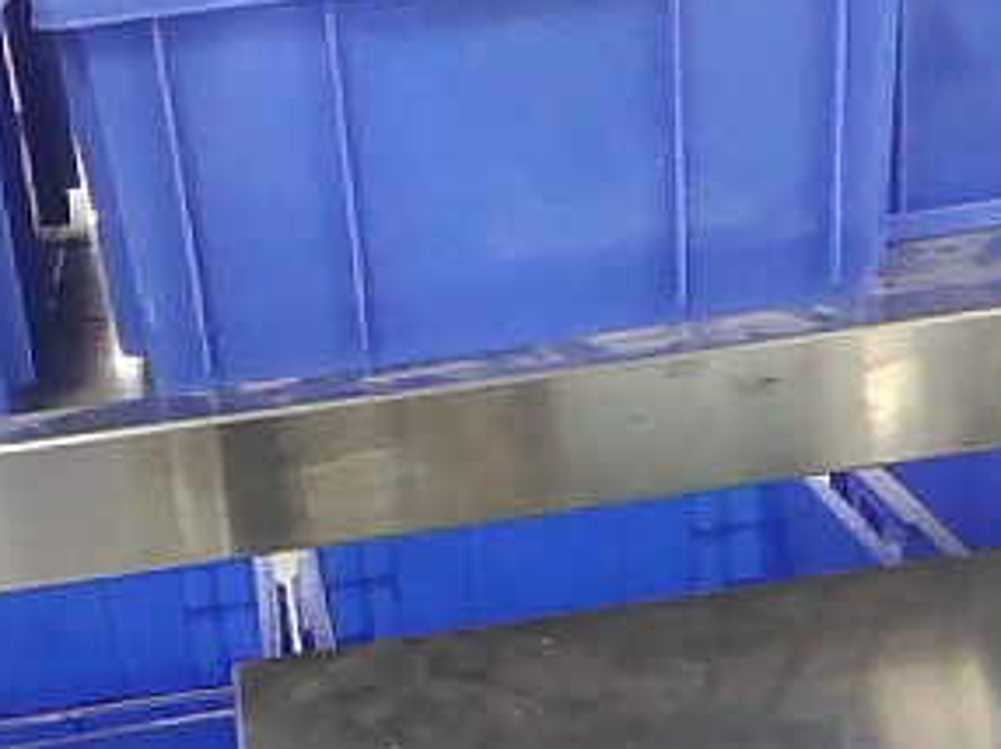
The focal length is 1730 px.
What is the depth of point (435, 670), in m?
0.659
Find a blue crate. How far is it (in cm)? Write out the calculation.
Location: (369, 148)
Opposite edges: (84, 155), (890, 62)
Apparent span = √((890 − 84)² + (155 − 62)²) = 811 px
True span ≈ 31.8 cm
Distance = focal length × true span / apparent span = 1730 × 31.8 / 811 = 67.8 cm
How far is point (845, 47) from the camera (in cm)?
67.7
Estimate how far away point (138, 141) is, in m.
0.664
